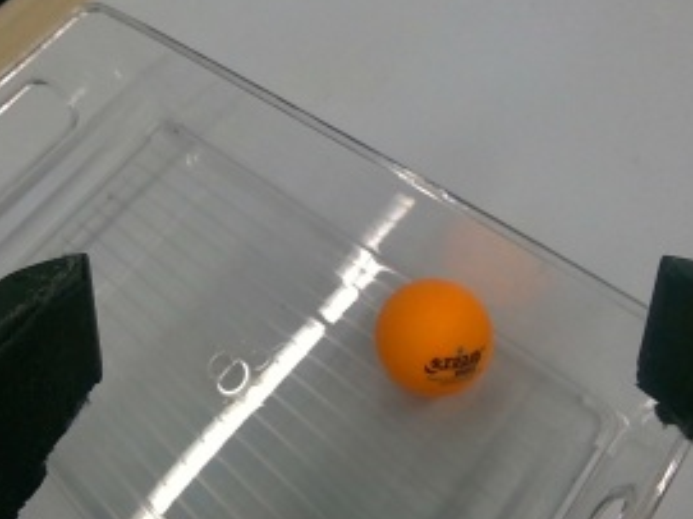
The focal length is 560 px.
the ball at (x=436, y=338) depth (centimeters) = 17.7
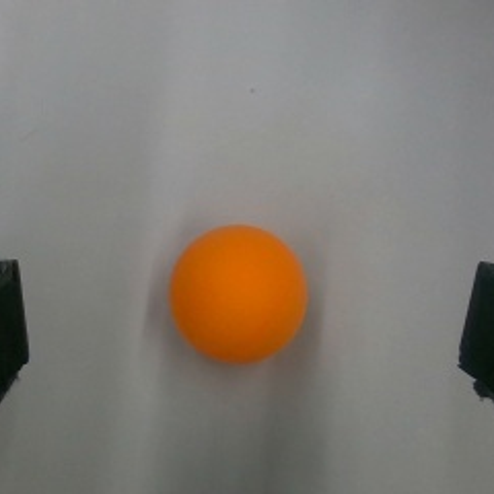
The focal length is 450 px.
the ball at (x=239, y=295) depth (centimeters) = 11.6
